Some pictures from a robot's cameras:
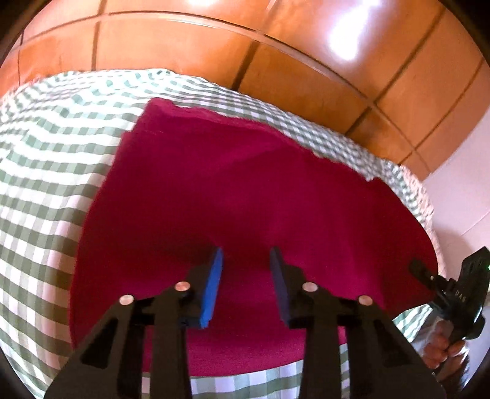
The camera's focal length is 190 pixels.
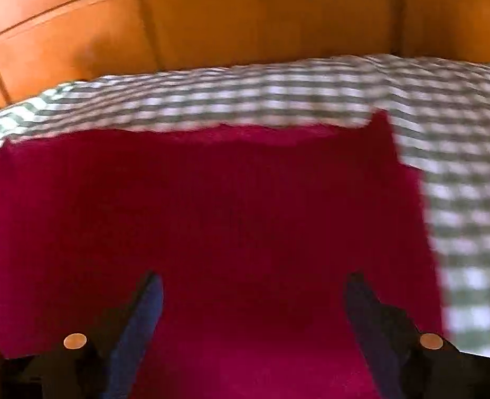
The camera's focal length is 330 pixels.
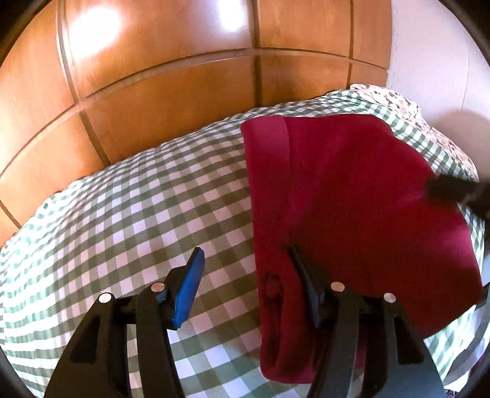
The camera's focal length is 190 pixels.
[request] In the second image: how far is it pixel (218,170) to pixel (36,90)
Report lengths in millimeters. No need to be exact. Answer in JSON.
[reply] {"answer_mm": 559}
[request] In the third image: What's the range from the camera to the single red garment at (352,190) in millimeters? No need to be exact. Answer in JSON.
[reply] {"answer_mm": 145}
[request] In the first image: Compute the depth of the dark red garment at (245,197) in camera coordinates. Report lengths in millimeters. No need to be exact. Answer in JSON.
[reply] {"answer_mm": 154}
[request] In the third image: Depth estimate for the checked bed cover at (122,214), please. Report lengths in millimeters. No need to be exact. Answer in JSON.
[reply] {"answer_mm": 192}
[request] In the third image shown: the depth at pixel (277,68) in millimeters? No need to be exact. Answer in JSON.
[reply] {"answer_mm": 355}
